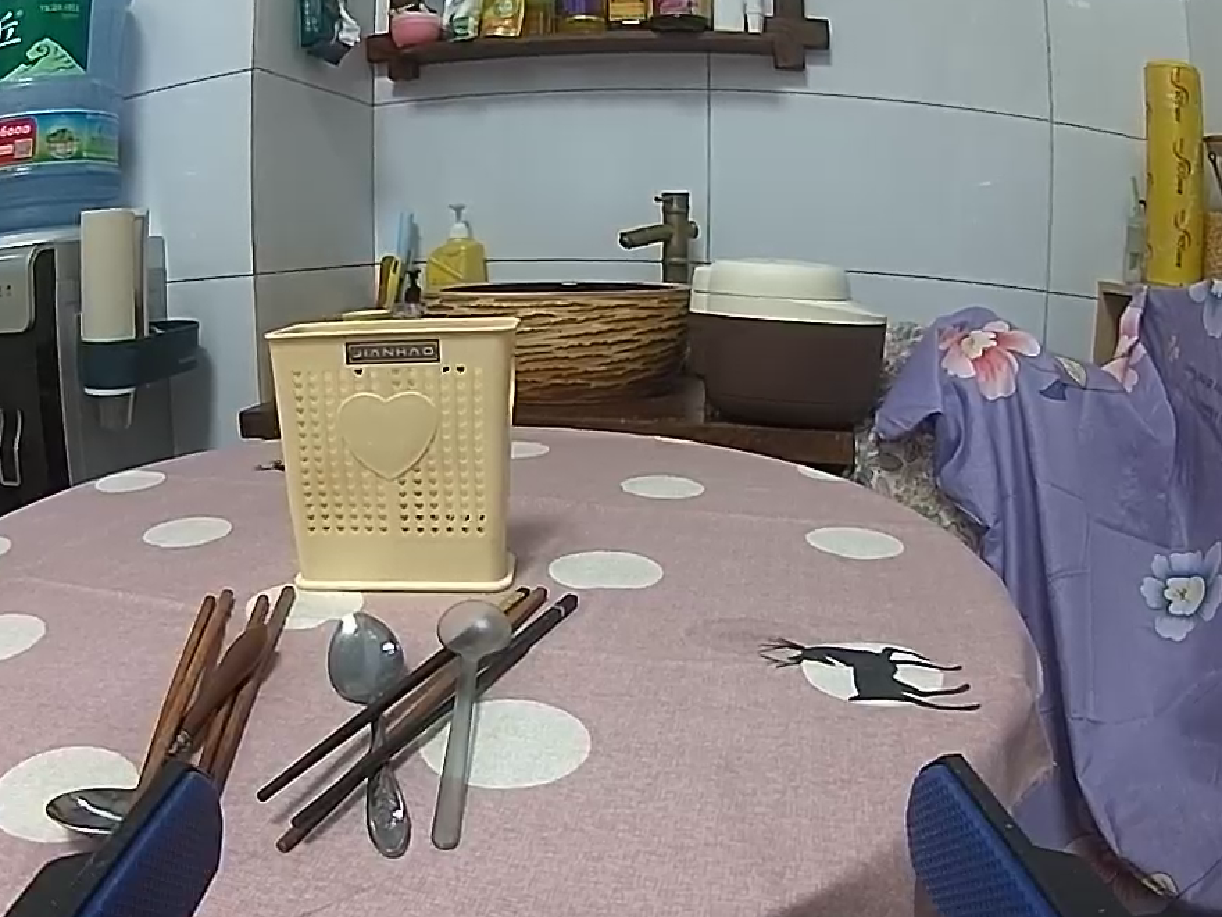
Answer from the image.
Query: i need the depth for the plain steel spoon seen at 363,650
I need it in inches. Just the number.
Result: 15.2
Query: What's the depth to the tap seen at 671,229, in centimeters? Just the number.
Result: 126.4
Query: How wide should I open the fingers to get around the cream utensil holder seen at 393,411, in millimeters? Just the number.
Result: 132
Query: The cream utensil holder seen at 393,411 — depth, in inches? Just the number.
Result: 18.4
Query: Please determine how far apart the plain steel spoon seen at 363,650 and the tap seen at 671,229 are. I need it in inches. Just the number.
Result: 41.2
